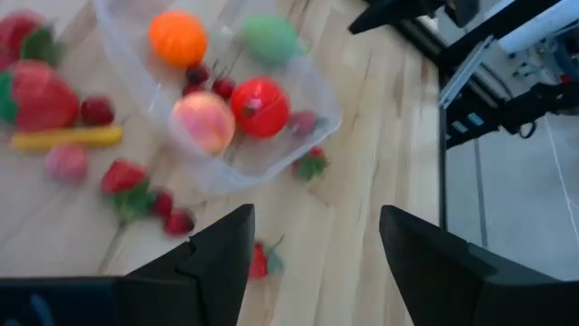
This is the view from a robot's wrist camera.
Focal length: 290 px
A scanner reads this picture one horizontal line at a time, beginning with the bottom line. Which of the strawberry at (310, 166) or the red tomato at (260, 100) does it reach first?
the strawberry
Which of the strawberry at (310, 166) or the red fruit at (97, 112) has the larger y coordinate if y increases downward in the image?
the strawberry
After turning the image a quarter turn clockwise, would the strawberry at (310, 166) sit above or below the red fruit at (97, 112)?
below
Shifting the red fruit at (97, 112) which way, left or right in the camera view, would widen the horizontal gap between it and the strawberry at (310, 166)?
left
